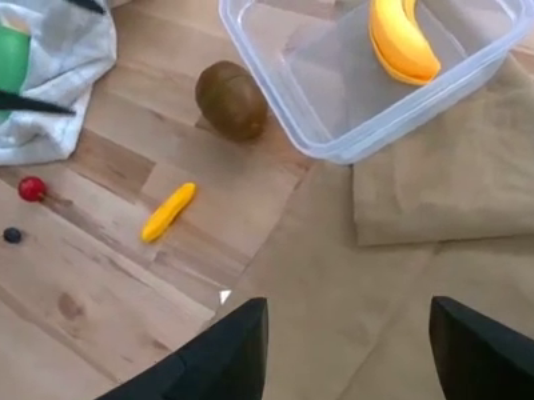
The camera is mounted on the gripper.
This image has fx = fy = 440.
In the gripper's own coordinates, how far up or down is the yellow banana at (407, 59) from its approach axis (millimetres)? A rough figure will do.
69 mm up.
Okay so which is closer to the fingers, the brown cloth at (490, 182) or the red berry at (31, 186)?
The brown cloth.
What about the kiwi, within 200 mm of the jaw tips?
No.
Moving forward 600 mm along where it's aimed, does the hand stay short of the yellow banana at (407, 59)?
No.
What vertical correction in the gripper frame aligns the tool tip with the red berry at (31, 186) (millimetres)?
41 mm down.
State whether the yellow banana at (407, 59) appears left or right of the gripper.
Right.
